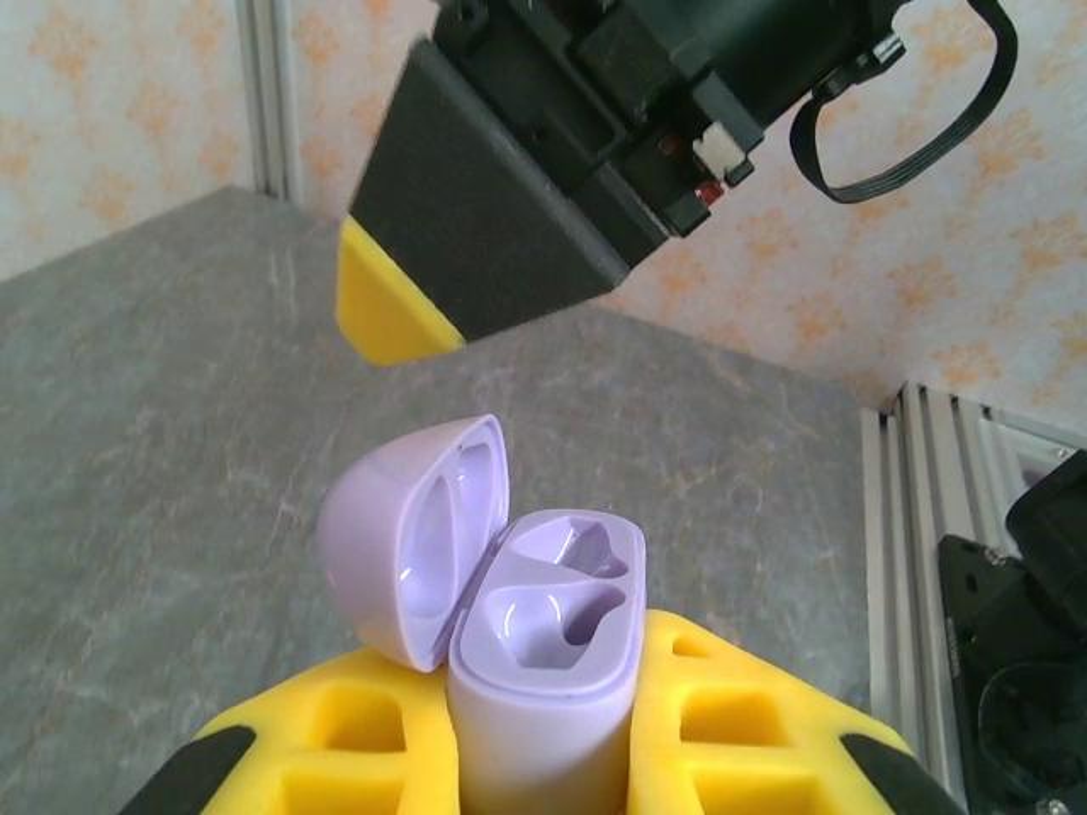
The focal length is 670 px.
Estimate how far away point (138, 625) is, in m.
0.339
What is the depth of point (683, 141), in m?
0.151
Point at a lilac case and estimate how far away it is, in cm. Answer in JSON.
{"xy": [534, 603], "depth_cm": 7.8}
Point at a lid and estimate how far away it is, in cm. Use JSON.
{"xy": [410, 522], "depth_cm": 6.7}
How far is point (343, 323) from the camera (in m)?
0.161
